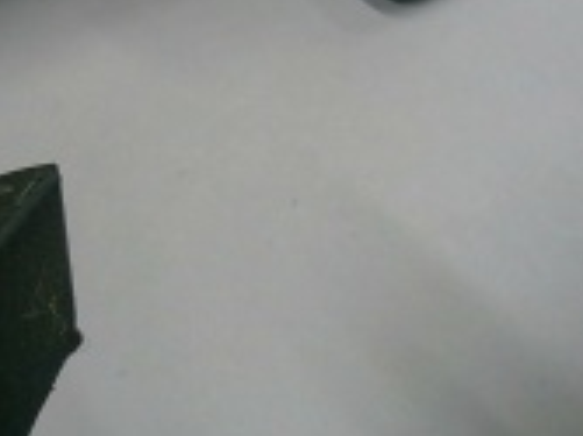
Q: Next: the spot at (113, 340) or the spot at (333, 22), which is closer to the camera?
A: The spot at (113, 340)
Q: Where along the depth axis is the spot at (109, 242), counting from the camera? Roughly is fine.
A: 8 inches
Q: Find which of the spot at (486, 336) and the spot at (197, 15) lies farther from the camera.
A: The spot at (197, 15)
